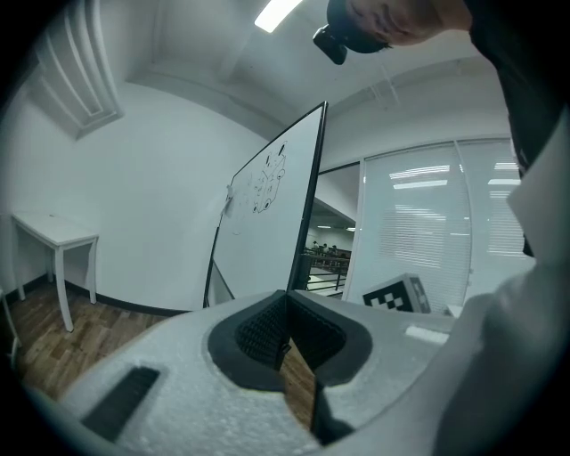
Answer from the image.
[request] Locate a whiteboard and estimate the distance from the camera (m). If it isn't there, say 'not visible'.
[reply] (x=267, y=222), 0.5 m
[request] Give me the range from the camera to the surface at (x=233, y=151). (Unit: m) Round it.
[reply] 1.5 m
[request] I'd like the distance from the camera to the surface at (x=316, y=240). (Unit: m) Round it.
[reply] 2.1 m
